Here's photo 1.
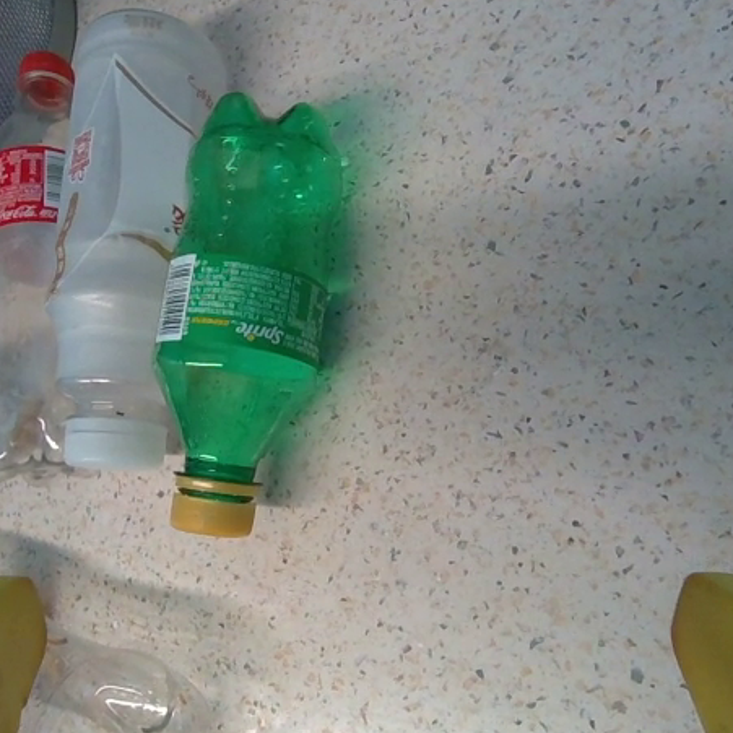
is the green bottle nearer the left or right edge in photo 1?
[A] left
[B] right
A
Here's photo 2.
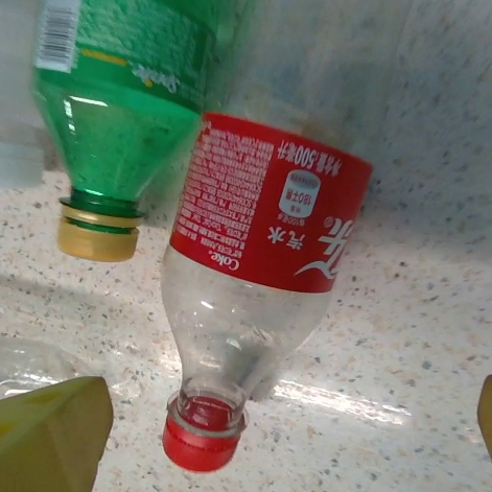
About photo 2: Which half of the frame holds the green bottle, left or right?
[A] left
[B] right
A
